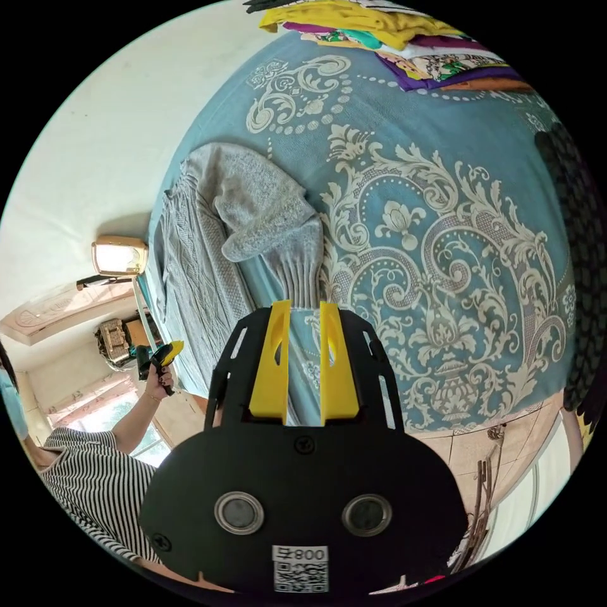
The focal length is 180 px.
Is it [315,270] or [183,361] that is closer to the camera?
[315,270]

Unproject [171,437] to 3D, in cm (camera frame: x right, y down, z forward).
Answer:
(-212.5, 210.6, 194.0)

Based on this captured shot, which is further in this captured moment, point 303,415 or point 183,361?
point 183,361

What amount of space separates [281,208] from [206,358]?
20.04 inches

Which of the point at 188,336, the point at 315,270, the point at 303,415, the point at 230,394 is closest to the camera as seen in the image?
the point at 230,394

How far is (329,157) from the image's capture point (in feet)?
0.560

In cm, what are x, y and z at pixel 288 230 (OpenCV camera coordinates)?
(-1.7, -9.9, 21.5)

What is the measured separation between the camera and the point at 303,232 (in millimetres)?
215

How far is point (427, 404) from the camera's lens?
18.0 centimetres

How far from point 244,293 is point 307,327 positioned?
0.131 meters

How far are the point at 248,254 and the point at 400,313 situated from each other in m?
0.217

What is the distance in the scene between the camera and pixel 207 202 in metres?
0.293

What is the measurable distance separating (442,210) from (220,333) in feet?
1.520

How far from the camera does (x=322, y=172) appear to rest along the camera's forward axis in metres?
0.182

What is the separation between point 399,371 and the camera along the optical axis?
19.6 centimetres

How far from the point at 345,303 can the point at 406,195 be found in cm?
14.2

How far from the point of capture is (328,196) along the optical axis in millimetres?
188

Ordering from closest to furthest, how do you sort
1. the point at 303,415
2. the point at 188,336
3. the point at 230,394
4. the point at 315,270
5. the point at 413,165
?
the point at 230,394, the point at 413,165, the point at 315,270, the point at 303,415, the point at 188,336

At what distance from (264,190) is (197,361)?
60.4cm

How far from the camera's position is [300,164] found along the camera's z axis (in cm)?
19.4

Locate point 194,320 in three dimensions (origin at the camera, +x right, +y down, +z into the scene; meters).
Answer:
(-0.330, 0.038, 0.487)

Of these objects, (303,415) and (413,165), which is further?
(303,415)

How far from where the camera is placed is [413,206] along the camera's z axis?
0.142 m
